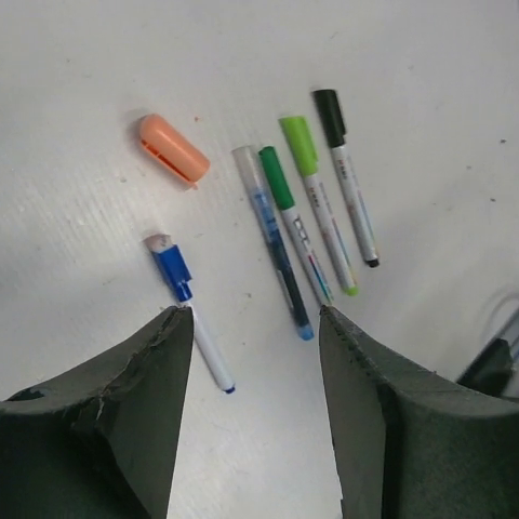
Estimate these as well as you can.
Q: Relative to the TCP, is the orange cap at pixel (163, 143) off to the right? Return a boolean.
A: False
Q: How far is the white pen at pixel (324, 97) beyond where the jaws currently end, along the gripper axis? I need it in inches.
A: Roughly 7.7 in.
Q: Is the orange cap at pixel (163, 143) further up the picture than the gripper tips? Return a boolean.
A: True.
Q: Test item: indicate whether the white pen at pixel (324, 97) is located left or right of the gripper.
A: Right.
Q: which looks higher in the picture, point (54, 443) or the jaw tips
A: The jaw tips.
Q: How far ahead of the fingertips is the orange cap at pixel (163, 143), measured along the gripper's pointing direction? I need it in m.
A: Roughly 0.108 m.
